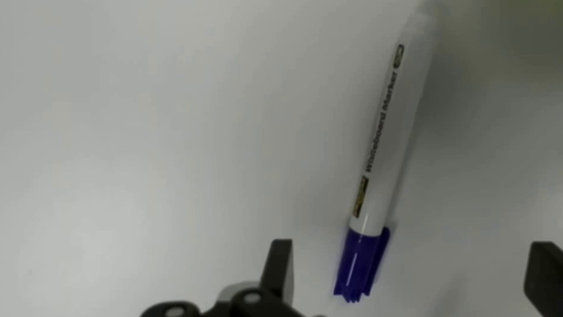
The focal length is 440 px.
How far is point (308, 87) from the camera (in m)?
0.19
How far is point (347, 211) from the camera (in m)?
0.21
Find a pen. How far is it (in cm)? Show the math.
Location: (393, 127)
Opposite edges: (370, 145), (407, 153)
Span in the image = sqrt((407 - 370)^2 + (153 - 145)^2) = 38 px
Actual span ≈ 1.7 cm
Distance = focal length * actual span / span in the image = 440 * 1.7 / 38 = 19.7 cm
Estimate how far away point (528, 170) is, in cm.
20.4
